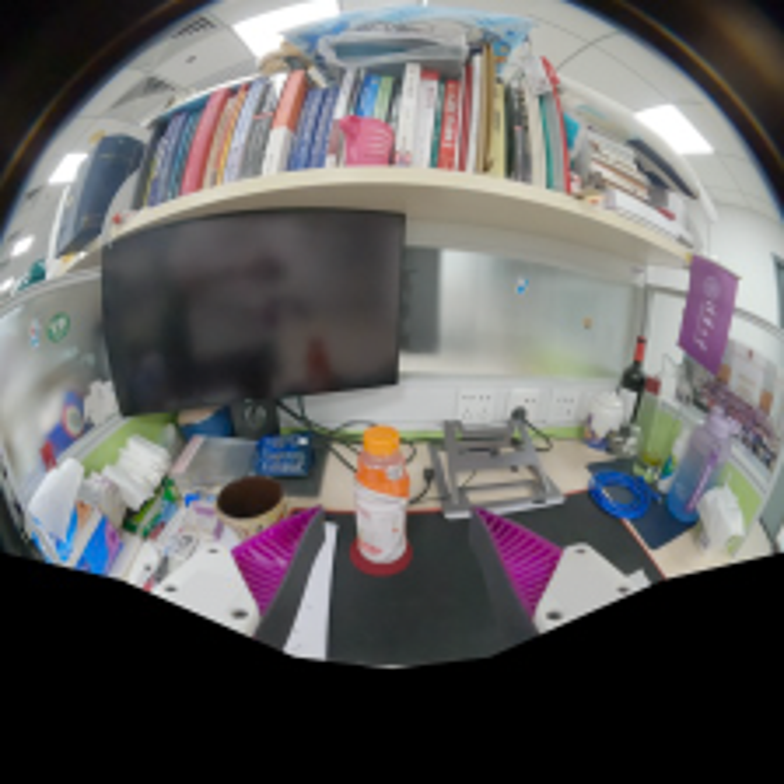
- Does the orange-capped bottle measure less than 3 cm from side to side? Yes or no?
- No
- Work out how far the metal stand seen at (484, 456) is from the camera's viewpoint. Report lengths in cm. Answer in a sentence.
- The depth of the metal stand seen at (484, 456) is 54.5 cm.
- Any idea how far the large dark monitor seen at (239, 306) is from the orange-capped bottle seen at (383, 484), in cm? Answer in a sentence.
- The straight-line distance between the large dark monitor seen at (239, 306) and the orange-capped bottle seen at (383, 484) is 34.9 cm.
